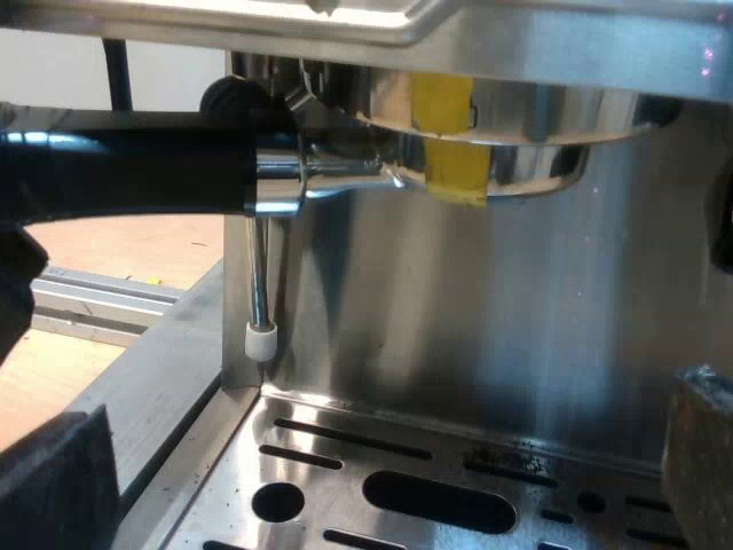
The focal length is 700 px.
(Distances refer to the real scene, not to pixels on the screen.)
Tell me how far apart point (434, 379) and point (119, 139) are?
0.167 m

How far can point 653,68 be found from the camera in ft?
0.366

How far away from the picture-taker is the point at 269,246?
282 mm

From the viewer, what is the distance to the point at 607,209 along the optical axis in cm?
24.5

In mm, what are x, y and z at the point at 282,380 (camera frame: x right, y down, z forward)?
(-42, 42, 313)

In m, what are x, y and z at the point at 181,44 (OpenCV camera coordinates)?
(-0.036, -0.045, 0.129)

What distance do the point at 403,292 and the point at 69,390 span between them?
0.222 m

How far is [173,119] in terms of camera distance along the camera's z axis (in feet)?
0.596

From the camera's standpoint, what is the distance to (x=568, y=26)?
0.367 ft

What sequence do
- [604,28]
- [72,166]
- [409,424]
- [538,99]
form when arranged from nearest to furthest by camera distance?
[604,28] < [538,99] < [72,166] < [409,424]

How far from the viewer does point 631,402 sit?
0.896ft

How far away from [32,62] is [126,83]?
295 millimetres

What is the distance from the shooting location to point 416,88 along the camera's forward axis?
138 millimetres

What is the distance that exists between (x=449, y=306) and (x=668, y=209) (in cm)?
8.7

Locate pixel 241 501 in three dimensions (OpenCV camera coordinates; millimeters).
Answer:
(-49, 78, 256)

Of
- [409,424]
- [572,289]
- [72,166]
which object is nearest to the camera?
[72,166]

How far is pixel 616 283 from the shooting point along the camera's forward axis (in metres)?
0.255

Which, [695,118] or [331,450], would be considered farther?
[331,450]

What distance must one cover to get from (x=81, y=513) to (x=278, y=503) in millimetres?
178

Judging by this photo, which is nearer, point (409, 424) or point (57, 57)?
point (409, 424)

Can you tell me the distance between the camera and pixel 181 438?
0.295 m

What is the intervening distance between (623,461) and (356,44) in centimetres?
22.2

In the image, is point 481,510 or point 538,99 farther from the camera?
point 481,510
